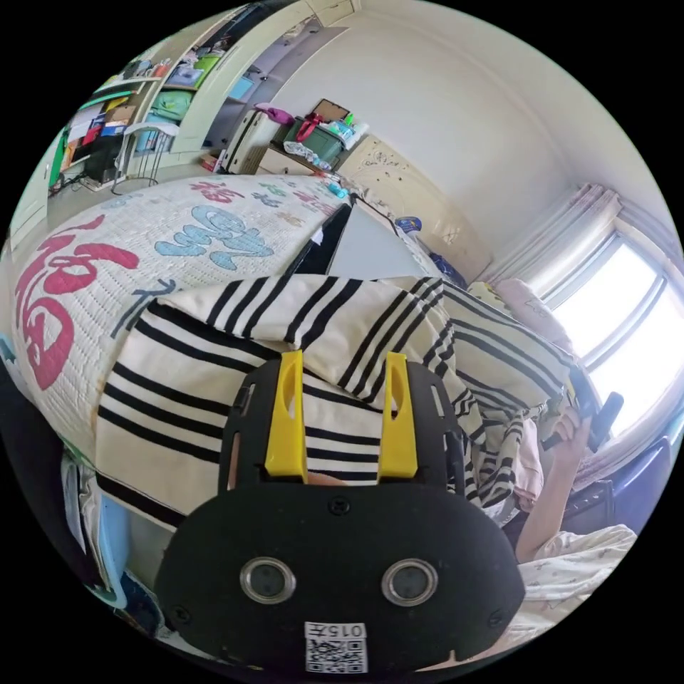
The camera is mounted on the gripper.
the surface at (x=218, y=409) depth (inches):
7
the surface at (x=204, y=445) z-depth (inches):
6
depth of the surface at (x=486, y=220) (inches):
86
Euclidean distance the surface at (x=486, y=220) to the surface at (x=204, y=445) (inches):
144
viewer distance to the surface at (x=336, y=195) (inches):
51
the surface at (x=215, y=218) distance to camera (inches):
13
